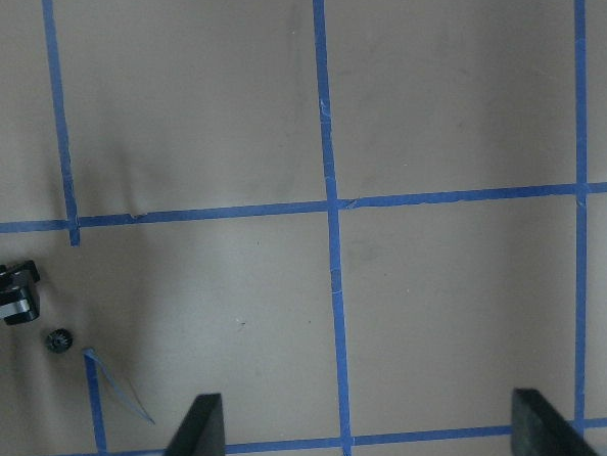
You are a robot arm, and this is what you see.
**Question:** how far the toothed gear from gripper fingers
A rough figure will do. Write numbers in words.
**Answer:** Sixteen inches

